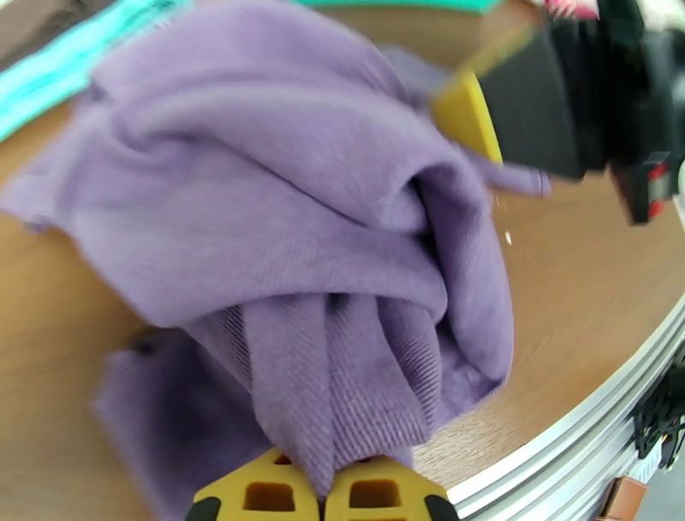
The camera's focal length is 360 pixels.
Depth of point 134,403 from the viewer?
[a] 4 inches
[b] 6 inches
b
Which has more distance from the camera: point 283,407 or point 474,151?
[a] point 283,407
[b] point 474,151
b
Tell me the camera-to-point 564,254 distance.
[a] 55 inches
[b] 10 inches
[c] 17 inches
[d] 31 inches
b
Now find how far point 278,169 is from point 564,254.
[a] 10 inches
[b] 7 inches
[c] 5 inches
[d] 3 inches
a
